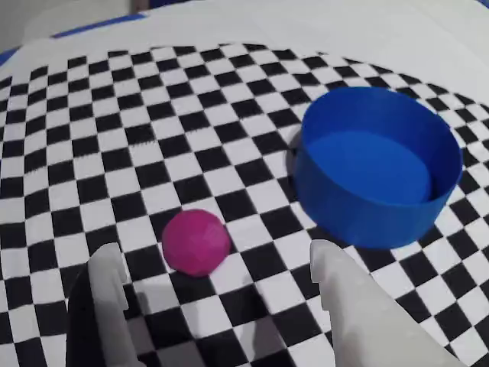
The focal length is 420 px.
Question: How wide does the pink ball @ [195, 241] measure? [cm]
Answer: 3.4 centimetres

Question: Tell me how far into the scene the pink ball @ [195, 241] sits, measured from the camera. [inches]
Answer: 7.6 inches

